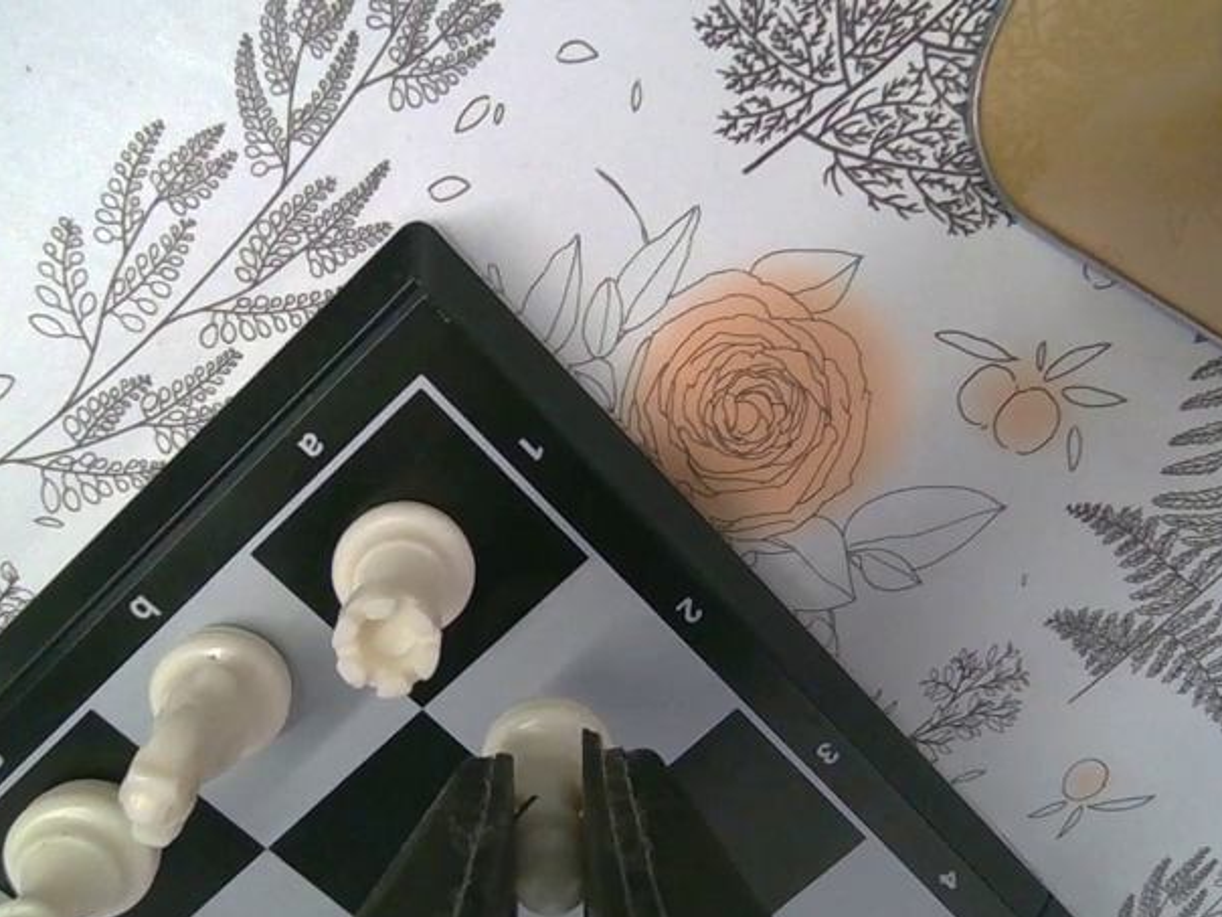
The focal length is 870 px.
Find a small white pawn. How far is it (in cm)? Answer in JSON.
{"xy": [547, 729], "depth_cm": 10.1}
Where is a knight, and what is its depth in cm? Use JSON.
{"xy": [203, 721], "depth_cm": 9.8}
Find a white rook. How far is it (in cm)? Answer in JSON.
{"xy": [395, 588], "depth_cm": 9.1}
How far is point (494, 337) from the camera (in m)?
0.109
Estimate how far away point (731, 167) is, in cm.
12.1
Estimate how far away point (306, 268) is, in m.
0.121
